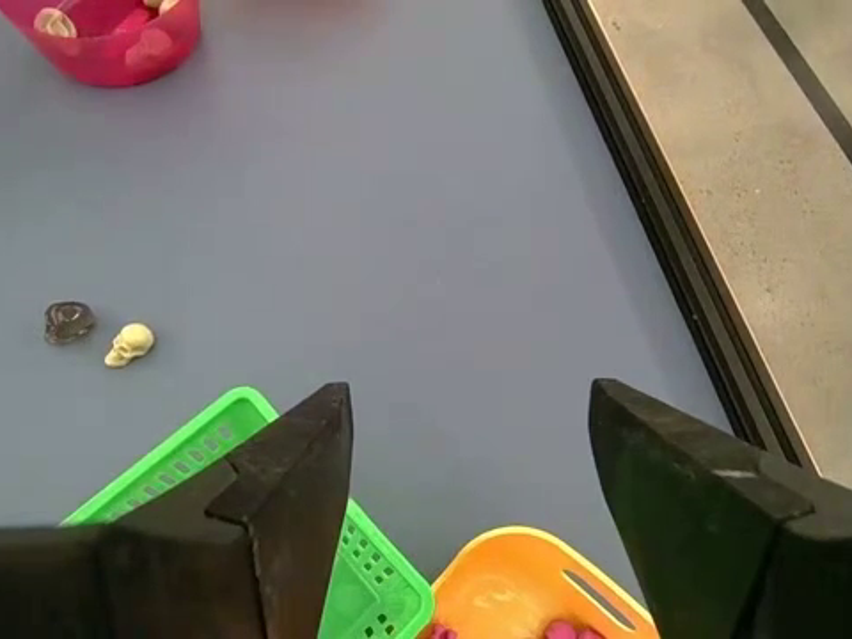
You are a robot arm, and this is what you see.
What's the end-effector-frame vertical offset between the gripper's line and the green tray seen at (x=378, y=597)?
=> Down 6 in.
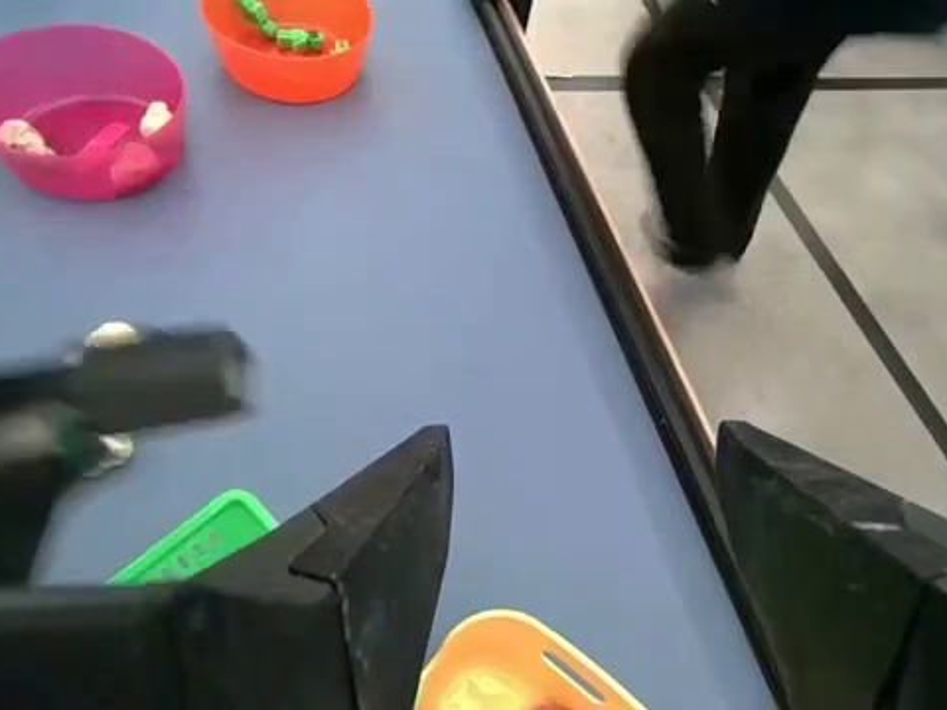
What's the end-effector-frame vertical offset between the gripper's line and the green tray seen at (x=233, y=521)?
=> Down 4 in.
